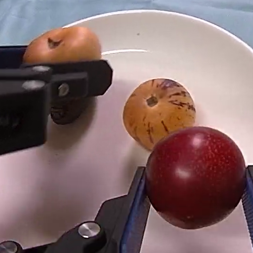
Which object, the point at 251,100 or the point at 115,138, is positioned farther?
the point at 115,138

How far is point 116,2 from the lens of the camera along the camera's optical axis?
0.30 metres

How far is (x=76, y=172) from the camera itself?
19.2 cm

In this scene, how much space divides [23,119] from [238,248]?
0.12 m

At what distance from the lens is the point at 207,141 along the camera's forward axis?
0.333 ft

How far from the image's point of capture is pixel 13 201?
0.20 meters

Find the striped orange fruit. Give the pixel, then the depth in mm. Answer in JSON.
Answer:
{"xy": [160, 112], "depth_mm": 154}

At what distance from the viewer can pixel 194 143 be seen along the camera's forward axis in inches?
4.01

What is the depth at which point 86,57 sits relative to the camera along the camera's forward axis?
0.15m

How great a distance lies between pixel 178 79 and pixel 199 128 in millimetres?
94

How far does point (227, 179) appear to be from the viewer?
96 millimetres

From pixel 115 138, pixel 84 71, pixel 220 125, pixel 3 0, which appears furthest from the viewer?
pixel 3 0

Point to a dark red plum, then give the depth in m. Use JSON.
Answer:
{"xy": [196, 182], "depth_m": 0.096}

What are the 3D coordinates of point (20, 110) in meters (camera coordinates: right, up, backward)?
(-0.031, 0.004, -0.081)

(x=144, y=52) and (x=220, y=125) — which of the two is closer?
(x=220, y=125)

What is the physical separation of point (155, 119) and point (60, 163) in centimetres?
8.3

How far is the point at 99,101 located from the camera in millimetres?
216

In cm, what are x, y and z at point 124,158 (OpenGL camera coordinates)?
(-0.2, -2.0, -18.4)
